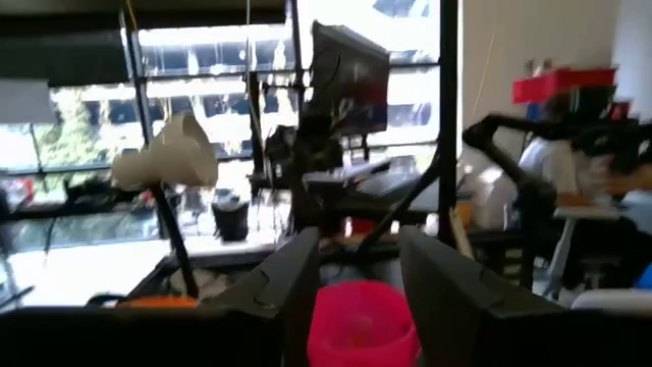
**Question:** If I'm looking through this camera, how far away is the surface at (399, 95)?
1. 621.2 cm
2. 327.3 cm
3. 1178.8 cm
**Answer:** 2

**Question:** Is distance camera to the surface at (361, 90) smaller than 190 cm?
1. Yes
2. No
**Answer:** 1

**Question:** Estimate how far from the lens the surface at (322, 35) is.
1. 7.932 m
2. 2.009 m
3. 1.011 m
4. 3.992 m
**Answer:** 3

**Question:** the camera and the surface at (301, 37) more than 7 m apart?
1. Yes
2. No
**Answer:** 2

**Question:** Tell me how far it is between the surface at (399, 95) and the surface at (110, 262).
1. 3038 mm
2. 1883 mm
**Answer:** 1

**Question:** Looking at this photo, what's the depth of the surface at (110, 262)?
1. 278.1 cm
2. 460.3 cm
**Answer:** 1

